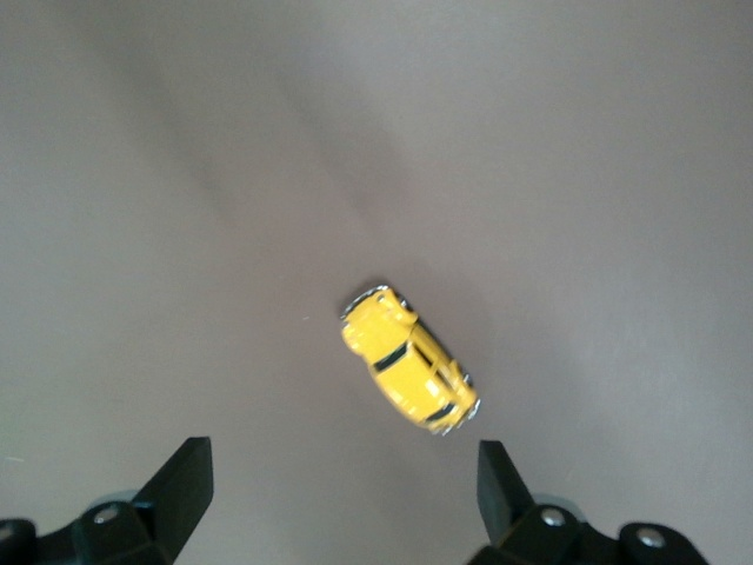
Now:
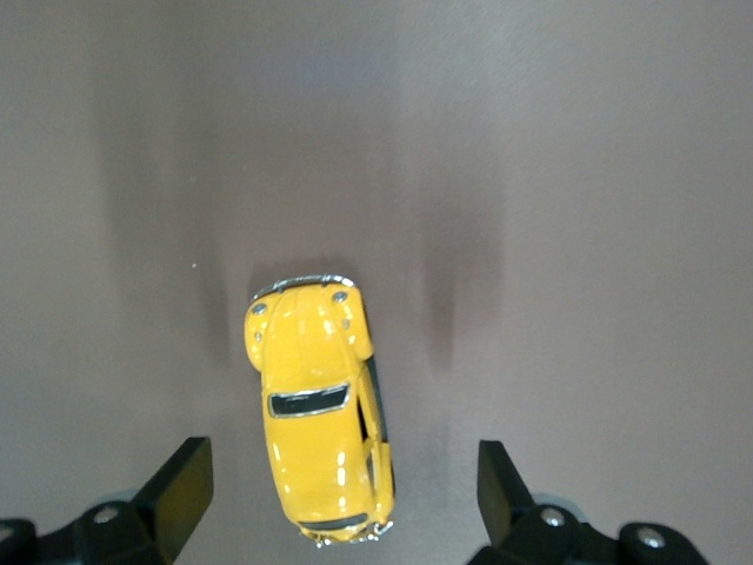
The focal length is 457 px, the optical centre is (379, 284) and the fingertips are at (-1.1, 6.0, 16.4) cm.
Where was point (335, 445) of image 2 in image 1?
[415, 374]
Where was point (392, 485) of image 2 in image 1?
[466, 380]
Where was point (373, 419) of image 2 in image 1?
[432, 351]
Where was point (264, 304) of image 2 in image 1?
[347, 321]
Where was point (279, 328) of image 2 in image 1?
[360, 329]
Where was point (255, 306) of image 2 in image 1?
[343, 324]
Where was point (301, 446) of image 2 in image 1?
[400, 382]
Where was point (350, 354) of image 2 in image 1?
[402, 325]
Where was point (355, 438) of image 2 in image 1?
[423, 366]
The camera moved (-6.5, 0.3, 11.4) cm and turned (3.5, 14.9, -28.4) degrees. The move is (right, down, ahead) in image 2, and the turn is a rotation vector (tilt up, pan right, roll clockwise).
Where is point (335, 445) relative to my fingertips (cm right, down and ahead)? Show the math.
Same point in image 1: (415, 374)
Lens distortion: small
Corrected for the turn = (415, 374) rotated by (-3.5, -14.9, 28.4) degrees = (243, 382)
Shift in x = 243 - 335 = -92 px
Pixels from centre = 243 - 379 = -136 px
Depth = (focal length * move right - pixels from centre * move ahead) / shift = (457 * (-6.5) - (-136) * 11.4) / (-92) = (-2970.5 - (-1550.4)) / (-92) = -1420.1 / (-92) = 15.4 cm
Right of the camera = (x - centre x) * depth / focal length = (335 - 379) * 15.4 / 457 = -1.5 cm
Down from the camera = (y - centre y) * depth / focal length = (445 - 284) * 15.4 / 457 = 5.4 cm
Offset = (right, down, depth) - fingertips = (-1.5, 5.4, 15.4) - (-1.1, 6.0, 16.4) = (-0.4, -0.6, -1.0) cm
Between the fingers? yes
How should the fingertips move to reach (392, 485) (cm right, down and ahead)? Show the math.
Same point in image 1: (466, 380)
Lens distortion: small
Corrected for the turn = (466, 380) rotated by (-3.5, -14.9, 28.4) degrees = (287, 410)
Shift in x = 287 - 392 = -105 px
Pixels from centre = 287 - 379 = -92 px
Depth = (focal length * move right - pixels from centre * move ahead) / shift = (457 * (-6.5) - (-92) * 11.4) / (-105) = (-2970.5 - (-1048.8)) / (-105) = -1921.7 / (-105) = 18.3 cm
Right of the camera = (x - centre x) * depth / focal length = (392 - 379) * 18.3 / 457 = 0.5 cm
Down from the camera = (y - centre y) * depth / focal length = (485 - 284) * 18.3 / 457 = 8.0 cm
Offset = (right, down, depth) - fingertips = (0.5, 8.0, 18.3) - (-1.1, 6.0, 16.4) = (1.6, 2.0, 1.9) cm
Between the fingers? no
